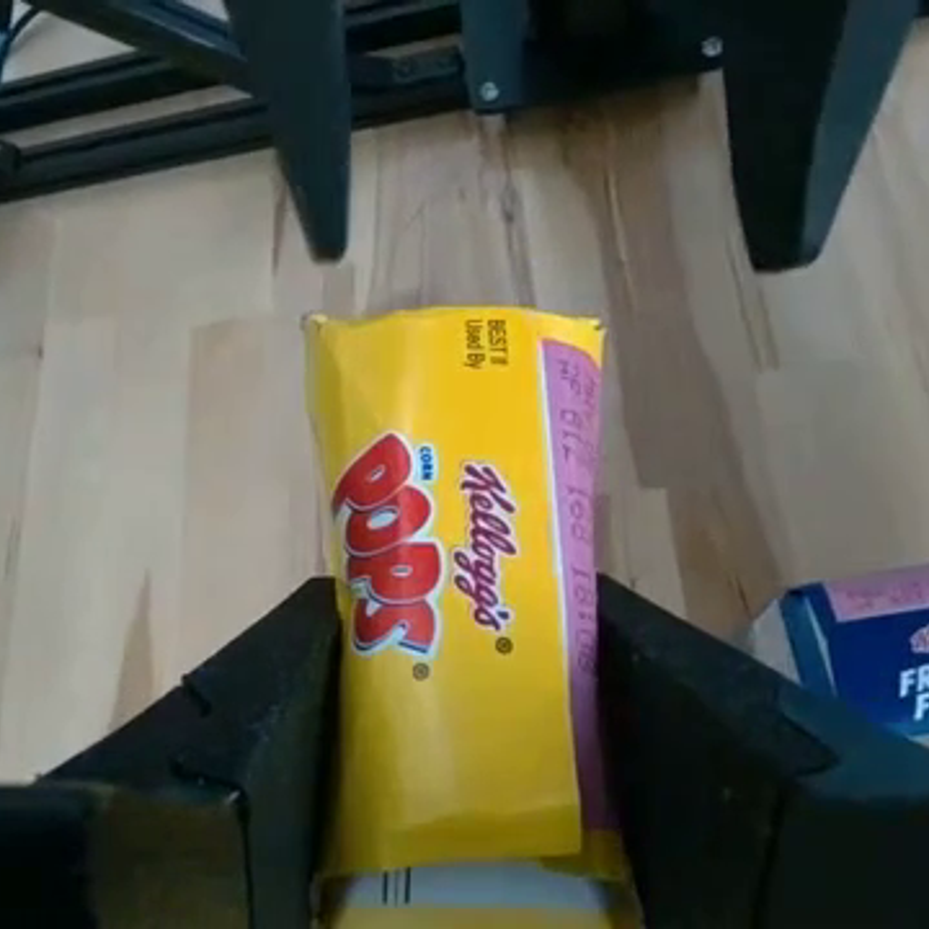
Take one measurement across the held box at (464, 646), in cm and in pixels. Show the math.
True span ≈ 6.0 cm
Endpoints: (453, 308), (472, 859)
Span in the image = sqrt((472 - 453)^2 + (859 - 308)^2) = 551 px
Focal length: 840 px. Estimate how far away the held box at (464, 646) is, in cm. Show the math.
Distance = focal length * true span / span in the image = 840 * 6.0 / 551 = 9.1 cm
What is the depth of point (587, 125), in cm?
42.3
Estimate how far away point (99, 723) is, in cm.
37.7
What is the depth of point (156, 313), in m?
0.45
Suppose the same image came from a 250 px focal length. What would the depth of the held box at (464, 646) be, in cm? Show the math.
Distance = focal length * true span / span in the image = 250 * 6.0 / 551 = 2.7 cm
